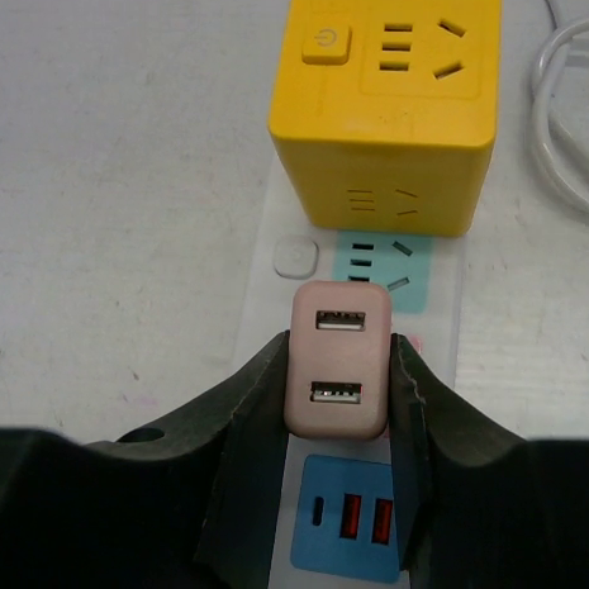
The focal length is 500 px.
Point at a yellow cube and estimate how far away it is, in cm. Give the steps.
Location: (388, 101)
Edges: (272, 101), (497, 109)
Size in pixels = √((497 − 272)² + (109 − 101)²) = 225 px
Real size ≈ 5.5 cm
Depth = focal length × real size / size in pixels = 500 × 5.5 / 225 = 12.2 cm
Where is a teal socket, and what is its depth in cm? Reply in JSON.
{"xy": [383, 257], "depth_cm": 17.0}
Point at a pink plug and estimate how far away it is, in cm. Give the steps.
Location: (337, 359)
Edges: (334, 437), (342, 282)
Size in pixels = √((342 − 334)² + (437 − 282)²) = 155 px
Real size ≈ 3.8 cm
Depth = focal length × real size / size in pixels = 500 × 3.8 / 155 = 12.3 cm
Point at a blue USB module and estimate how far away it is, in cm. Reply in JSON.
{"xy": [350, 521], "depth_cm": 14.6}
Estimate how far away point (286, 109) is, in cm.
12.1
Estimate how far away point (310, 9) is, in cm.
12.6
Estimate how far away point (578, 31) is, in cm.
21.2
